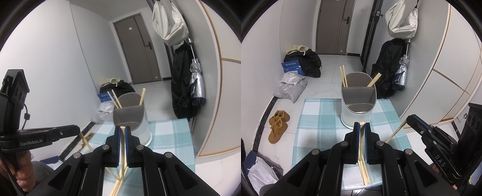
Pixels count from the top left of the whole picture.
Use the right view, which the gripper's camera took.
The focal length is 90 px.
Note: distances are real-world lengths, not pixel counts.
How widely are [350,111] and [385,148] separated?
201 millimetres

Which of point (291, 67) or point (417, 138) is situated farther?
point (291, 67)

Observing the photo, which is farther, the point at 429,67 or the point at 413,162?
the point at 429,67

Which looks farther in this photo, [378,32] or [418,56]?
[378,32]

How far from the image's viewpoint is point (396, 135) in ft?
1.129

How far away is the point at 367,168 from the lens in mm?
239

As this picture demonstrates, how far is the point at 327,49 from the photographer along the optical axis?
2067 mm

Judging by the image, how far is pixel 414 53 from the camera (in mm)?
424

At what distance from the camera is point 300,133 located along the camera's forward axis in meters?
0.270

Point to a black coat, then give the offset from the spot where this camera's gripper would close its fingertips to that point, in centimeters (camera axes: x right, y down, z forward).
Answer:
(388,67), offset (16.5, -24.4, 38.4)

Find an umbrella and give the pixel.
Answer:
(401, 75)

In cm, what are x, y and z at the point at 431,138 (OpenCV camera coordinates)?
(10.1, 5.1, 9.9)

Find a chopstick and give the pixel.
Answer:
(361,140)

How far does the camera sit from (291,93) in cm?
79.4

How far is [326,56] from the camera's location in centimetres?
204.4

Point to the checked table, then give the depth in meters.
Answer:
[316, 120], 0.328 meters

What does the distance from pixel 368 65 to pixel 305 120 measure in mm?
1246

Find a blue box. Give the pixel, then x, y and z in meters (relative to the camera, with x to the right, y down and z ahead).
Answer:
(293, 68), at (-0.918, -0.455, 0.937)

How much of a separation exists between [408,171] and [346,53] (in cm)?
262.0

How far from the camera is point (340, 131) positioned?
32.1 cm

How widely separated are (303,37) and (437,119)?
256.4 cm

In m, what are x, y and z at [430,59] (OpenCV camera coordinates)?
(0.331, -0.208, 0.314)
